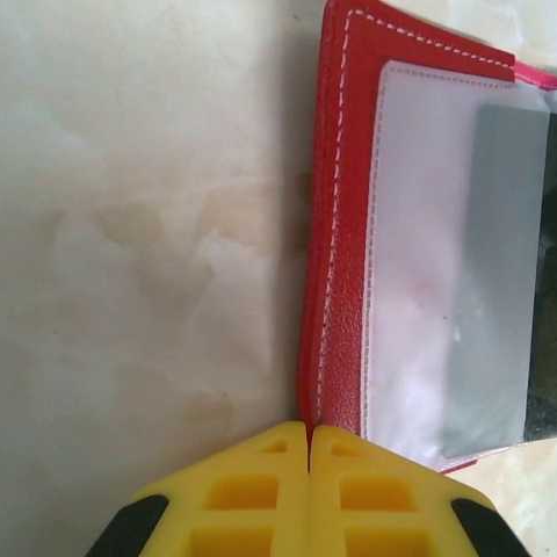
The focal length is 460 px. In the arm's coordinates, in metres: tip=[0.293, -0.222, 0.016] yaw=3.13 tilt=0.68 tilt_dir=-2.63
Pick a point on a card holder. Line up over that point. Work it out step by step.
Card holder: pixel (342, 291)
Going straight down, the gripper lands at: (299, 442)
Error right in the image ≈ 0.005 m
Error up in the image ≈ 0.032 m
Image right, in the arm's axes = (cos(yaw), sin(yaw)) = (cos(3.13), sin(3.13)) = (-1.000, 0.012)
Image up, in the arm's axes = (-sin(yaw), cos(yaw)) = (-0.012, -1.000)
Move = error right × image right + error up × image up = 0.005 × (-1.000, 0.012) + 0.032 × (-0.012, -1.000) = (-0.005, -0.032) m
Goal = tip + move = (0.293, -0.222) + (-0.005, -0.032) = (0.288, -0.254) m
Distance to move = √((-0.005)² + (-0.032)²) = 0.032 m
Lined up already (within 0.02 m)? 0.032 ≥ 0.02, so no
